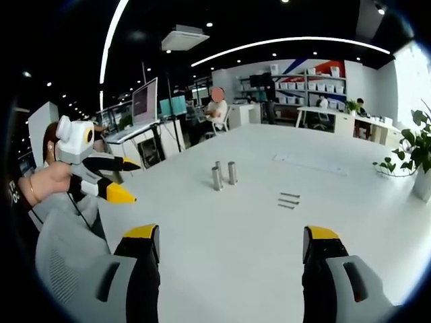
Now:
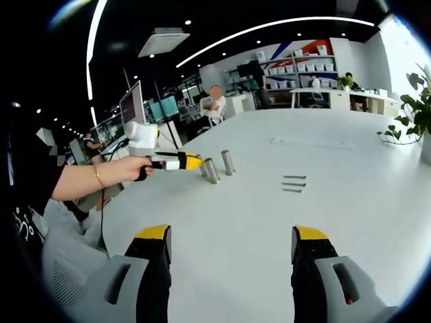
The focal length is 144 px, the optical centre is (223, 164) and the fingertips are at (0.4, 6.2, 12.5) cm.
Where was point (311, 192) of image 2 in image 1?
[303, 210]
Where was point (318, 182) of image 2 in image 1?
[311, 202]
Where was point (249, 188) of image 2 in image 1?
[248, 199]
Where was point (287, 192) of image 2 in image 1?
[282, 207]
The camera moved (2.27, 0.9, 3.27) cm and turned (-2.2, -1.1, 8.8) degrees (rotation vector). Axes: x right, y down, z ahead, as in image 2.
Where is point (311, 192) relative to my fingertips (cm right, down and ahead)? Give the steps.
Match in image 1: (303, 210)
Lens distortion: too large to triangulate
Depth ≈ 24.1 cm
Right of the camera ≈ 17.2 cm
Down from the camera ≈ 5.4 cm
From the fingertips = (right, down, depth) − fingertips = (17.2, 5.4, 24.1) − (0.4, 6.2, 12.5) = (16.8, -0.8, 11.6) cm
Would closing now pinch that exact spot? no
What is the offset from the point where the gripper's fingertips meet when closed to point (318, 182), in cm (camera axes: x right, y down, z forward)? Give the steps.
Match in image 1: (311, 202)
Lens distortion: too large to triangulate
Depth ≈ 25.5 cm
Right of the camera ≈ 19.9 cm
Down from the camera ≈ 3.8 cm
From the fingertips = (right, down, depth) − fingertips = (19.9, 3.8, 25.5) − (0.4, 6.2, 12.5) = (19.5, -2.4, 13.0) cm
Would closing now pinch that exact spot? no
